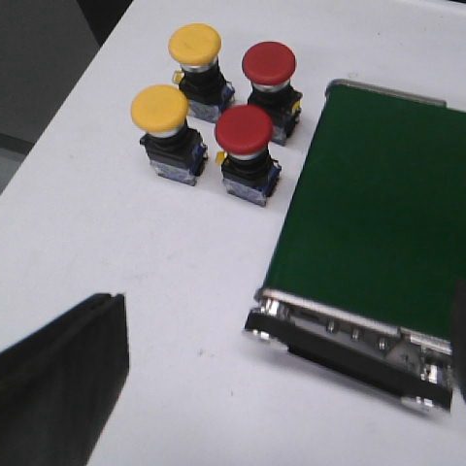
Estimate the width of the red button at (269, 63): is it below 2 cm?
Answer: no
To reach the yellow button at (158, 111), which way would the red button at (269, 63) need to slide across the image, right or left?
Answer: left
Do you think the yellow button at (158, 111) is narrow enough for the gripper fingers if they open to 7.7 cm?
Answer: yes
